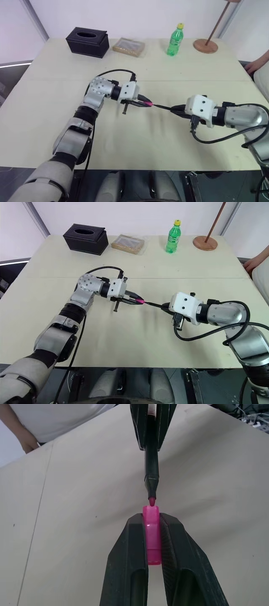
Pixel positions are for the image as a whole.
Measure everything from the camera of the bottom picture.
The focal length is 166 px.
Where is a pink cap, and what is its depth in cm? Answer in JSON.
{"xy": [151, 536], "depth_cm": 8.7}
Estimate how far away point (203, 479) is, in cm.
21.2
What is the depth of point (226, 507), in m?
0.177
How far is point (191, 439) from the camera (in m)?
0.277
